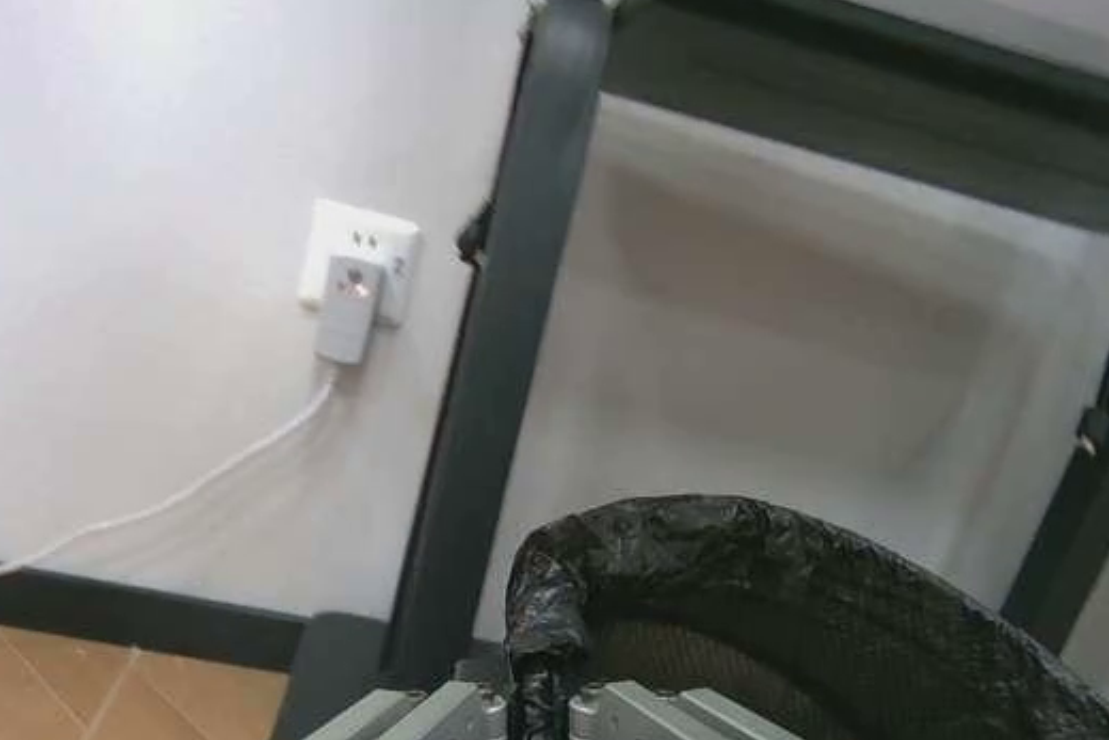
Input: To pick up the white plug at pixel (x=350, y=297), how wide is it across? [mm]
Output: approximately 44 millimetres
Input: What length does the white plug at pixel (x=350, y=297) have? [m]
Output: approximately 0.083 metres
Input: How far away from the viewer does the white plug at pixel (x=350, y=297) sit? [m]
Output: approximately 0.671 metres
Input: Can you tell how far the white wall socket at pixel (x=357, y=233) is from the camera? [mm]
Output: approximately 688 millimetres
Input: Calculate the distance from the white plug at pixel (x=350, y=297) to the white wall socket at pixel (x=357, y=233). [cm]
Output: approximately 5.8 centimetres
